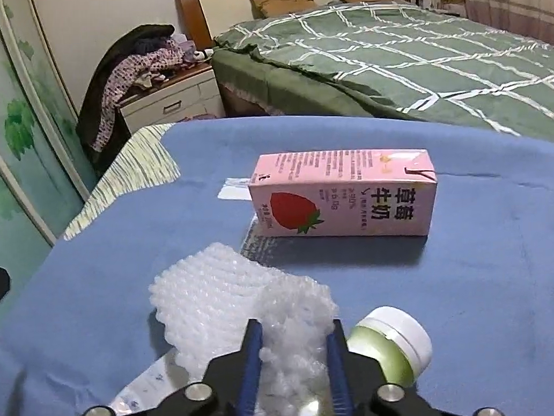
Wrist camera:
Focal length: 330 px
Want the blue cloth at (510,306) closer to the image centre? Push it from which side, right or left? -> right
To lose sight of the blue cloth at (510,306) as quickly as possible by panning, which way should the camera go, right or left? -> left
